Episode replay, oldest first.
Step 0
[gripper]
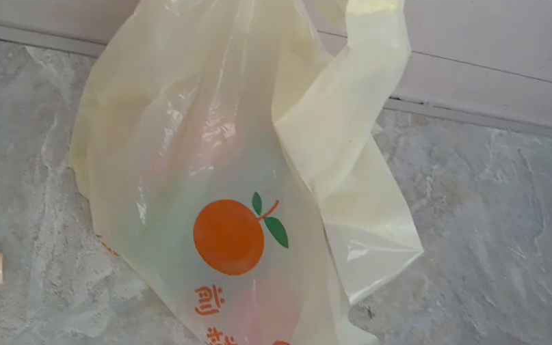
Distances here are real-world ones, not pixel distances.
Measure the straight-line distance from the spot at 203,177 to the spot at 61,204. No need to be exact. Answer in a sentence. It comes to 182 millimetres.
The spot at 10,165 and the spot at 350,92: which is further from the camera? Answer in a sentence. The spot at 10,165 is farther.
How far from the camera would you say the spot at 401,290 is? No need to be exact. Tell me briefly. 541 millimetres from the camera.
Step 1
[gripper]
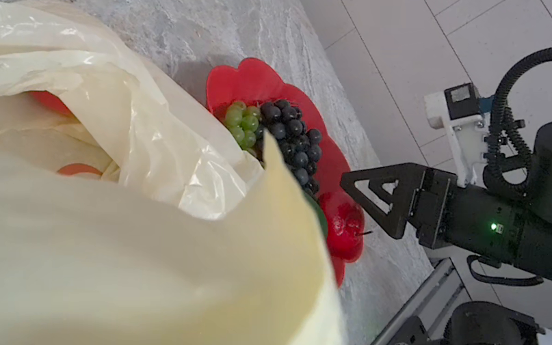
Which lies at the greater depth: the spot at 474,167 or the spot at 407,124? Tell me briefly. the spot at 407,124
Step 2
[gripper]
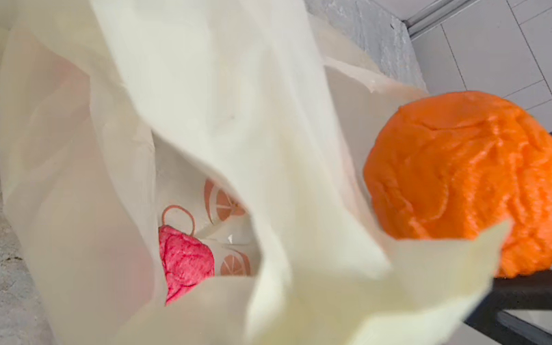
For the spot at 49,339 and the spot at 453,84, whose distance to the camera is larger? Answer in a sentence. The farther one is the spot at 453,84.
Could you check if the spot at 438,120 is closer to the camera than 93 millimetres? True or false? false
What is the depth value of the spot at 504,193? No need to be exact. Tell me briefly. Around 168 millimetres.
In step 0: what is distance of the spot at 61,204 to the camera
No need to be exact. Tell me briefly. Roughly 426 millimetres from the viewpoint.
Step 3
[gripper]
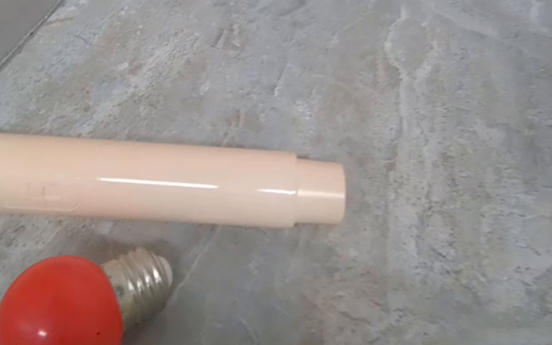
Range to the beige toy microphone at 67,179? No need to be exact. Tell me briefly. 184 millimetres or so.
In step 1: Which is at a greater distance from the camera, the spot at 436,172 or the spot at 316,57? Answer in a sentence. That's the spot at 316,57.
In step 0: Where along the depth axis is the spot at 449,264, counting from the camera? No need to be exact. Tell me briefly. Close to 585 millimetres.
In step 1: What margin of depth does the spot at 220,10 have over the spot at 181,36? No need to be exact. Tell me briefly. Something like 87 millimetres.
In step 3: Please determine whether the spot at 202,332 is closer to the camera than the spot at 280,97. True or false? true
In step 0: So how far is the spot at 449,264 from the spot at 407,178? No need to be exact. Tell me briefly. Around 104 millimetres.
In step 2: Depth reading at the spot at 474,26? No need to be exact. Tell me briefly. Somewhere near 980 millimetres.
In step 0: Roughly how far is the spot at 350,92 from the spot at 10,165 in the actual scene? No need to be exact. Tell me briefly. Around 340 millimetres.
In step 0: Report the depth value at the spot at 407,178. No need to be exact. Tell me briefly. Around 622 millimetres.
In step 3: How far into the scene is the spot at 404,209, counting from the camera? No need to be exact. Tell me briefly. 217 millimetres or so.
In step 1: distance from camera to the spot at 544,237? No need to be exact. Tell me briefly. 417 millimetres from the camera.
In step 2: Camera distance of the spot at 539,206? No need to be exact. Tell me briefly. Estimated at 169 millimetres.
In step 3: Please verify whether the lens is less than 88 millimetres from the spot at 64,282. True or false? false
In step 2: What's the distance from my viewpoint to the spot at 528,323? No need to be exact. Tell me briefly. Approximately 184 millimetres.
